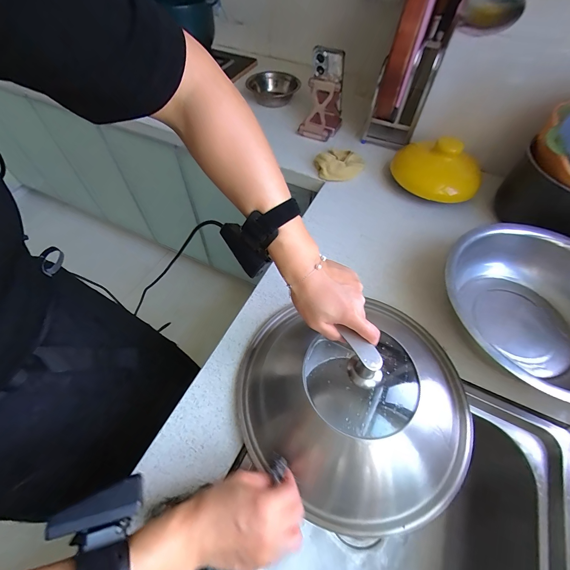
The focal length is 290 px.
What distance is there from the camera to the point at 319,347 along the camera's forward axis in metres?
0.485

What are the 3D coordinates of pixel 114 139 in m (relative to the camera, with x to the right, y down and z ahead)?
(-0.609, -0.521, 1.033)

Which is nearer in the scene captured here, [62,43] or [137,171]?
[62,43]

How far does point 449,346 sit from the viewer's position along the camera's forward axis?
19.33 inches

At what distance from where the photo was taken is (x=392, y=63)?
64.3 centimetres

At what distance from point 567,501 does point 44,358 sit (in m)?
0.676

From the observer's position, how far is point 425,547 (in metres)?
0.486

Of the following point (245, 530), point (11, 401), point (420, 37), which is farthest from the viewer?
point (420, 37)

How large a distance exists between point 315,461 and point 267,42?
134.3 centimetres

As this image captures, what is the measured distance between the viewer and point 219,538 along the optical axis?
264 mm

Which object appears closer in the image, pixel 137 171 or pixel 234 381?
pixel 234 381

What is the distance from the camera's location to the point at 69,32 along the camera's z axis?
218mm

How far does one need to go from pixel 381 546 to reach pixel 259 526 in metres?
0.361

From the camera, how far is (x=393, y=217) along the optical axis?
63.0cm

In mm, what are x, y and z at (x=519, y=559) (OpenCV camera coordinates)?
(348, 406, 427)

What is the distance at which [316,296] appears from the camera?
1.063 ft

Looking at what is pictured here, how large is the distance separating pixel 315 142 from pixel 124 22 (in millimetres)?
651

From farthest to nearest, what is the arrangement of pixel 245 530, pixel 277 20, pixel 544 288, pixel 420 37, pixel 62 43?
pixel 277 20, pixel 420 37, pixel 544 288, pixel 245 530, pixel 62 43

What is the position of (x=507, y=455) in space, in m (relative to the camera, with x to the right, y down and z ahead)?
(0.329, 0.252, 0.427)

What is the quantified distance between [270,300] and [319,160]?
398 mm

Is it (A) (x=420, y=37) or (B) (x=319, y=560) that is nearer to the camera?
(B) (x=319, y=560)

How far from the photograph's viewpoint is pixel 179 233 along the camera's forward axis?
1.286 metres

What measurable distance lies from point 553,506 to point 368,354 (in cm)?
34.9
